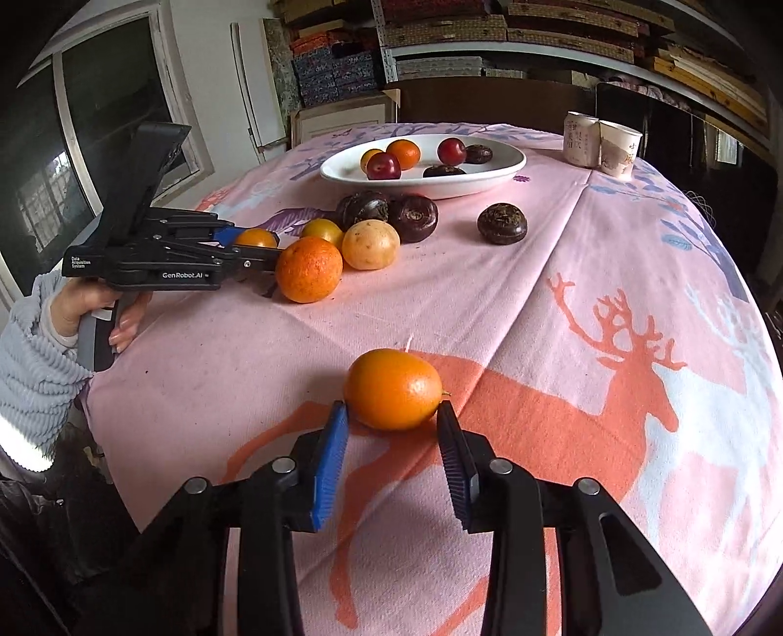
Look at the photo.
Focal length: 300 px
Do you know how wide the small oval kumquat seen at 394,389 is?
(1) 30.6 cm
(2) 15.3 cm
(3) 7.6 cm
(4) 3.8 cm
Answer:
(4)
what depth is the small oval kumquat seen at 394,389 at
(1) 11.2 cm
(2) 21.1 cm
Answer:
(1)
